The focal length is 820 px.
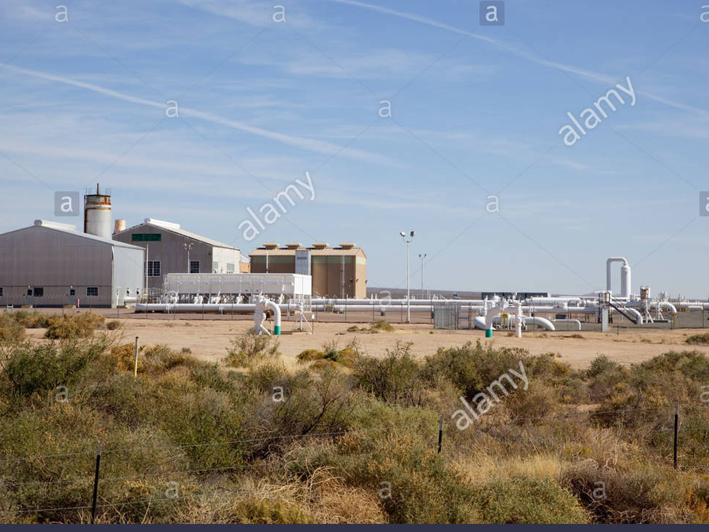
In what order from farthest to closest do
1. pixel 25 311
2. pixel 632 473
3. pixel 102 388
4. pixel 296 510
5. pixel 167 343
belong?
pixel 25 311, pixel 167 343, pixel 102 388, pixel 632 473, pixel 296 510

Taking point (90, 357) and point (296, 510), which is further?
point (90, 357)

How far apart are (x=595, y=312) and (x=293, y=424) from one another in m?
62.7

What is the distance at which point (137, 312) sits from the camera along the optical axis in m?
76.6

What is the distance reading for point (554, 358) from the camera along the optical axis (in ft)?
116

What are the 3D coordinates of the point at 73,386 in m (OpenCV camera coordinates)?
(-5.63, 2.41, 16.72)

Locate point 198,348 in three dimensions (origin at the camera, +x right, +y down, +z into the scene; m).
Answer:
(-7.09, 3.73, 37.70)

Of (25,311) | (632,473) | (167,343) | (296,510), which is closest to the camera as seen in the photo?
(296,510)

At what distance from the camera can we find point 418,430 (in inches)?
571

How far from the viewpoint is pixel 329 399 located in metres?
15.4

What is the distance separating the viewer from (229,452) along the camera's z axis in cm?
1277

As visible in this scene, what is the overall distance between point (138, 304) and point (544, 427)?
220ft

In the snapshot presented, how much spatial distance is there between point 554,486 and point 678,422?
5880 millimetres

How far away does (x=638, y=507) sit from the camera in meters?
12.2

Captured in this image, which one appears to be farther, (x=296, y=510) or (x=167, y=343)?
(x=167, y=343)

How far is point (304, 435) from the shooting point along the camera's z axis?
13.9 m

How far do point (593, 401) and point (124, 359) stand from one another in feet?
47.0

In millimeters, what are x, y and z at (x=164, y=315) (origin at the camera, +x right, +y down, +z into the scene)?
(-16826, 4357, 73533)

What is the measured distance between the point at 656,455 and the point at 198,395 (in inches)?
337

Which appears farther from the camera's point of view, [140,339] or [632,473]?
[140,339]

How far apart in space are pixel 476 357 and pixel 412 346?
48.6 ft

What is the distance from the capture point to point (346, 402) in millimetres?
15931

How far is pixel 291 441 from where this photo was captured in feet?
45.2
